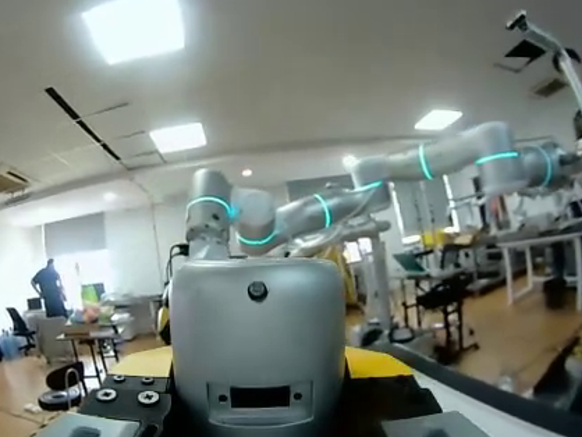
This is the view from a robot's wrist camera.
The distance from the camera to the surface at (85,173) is 3.3m.
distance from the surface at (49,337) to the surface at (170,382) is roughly 4.7m
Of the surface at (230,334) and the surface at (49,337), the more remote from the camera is the surface at (49,337).
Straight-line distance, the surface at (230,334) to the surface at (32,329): 5.9m.
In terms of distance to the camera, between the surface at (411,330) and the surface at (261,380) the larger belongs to the surface at (411,330).
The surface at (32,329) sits 3.4m from the camera.
